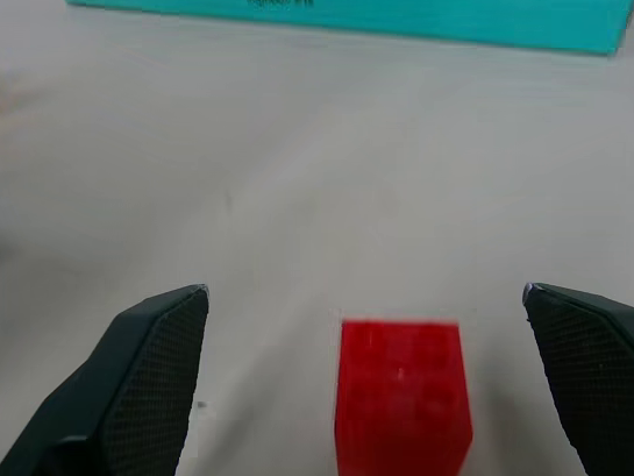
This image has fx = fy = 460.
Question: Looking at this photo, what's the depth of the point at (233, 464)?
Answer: It's 12.2 centimetres away.

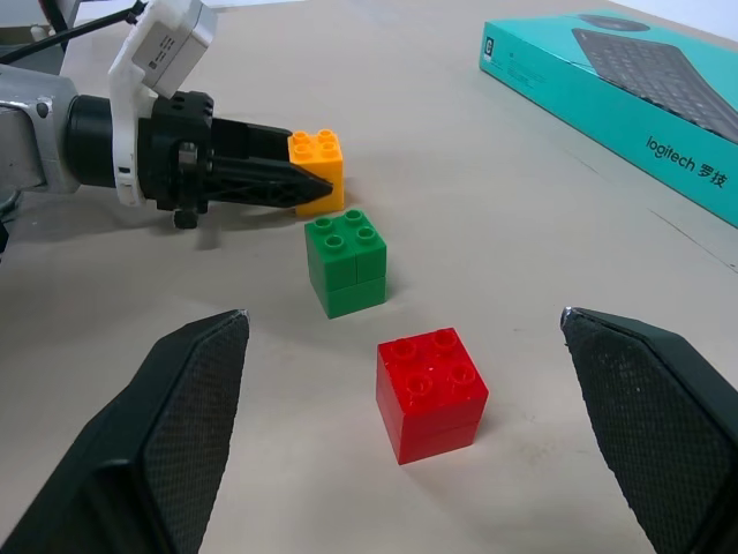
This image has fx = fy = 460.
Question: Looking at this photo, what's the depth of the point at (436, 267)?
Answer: It's 24.8 centimetres away.

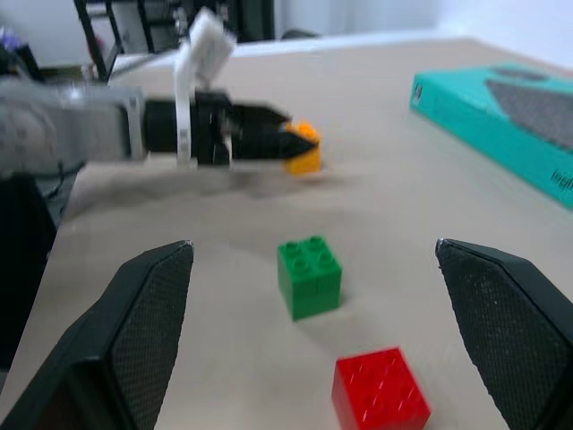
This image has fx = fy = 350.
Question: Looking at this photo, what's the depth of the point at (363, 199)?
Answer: It's 31.0 centimetres away.

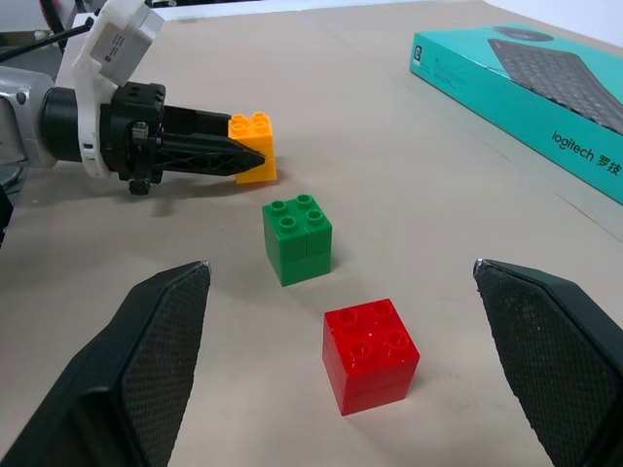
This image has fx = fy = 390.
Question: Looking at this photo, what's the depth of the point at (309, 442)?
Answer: It's 15.9 centimetres away.

